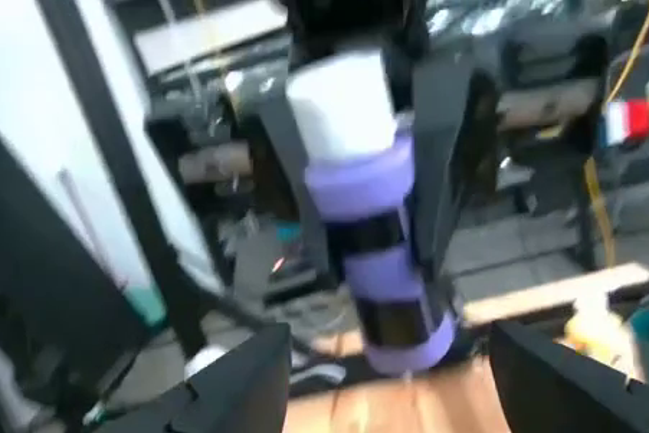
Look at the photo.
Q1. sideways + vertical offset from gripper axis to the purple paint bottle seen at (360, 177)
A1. left by 0.9 cm and up by 3.2 cm

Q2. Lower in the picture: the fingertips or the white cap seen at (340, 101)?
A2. the fingertips

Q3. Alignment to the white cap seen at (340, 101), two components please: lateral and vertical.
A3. left by 1.4 cm and up by 5.1 cm

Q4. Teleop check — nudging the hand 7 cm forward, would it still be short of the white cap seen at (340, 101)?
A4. no

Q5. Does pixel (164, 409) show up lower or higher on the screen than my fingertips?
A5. lower

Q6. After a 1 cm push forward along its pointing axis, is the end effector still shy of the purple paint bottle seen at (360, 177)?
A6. yes

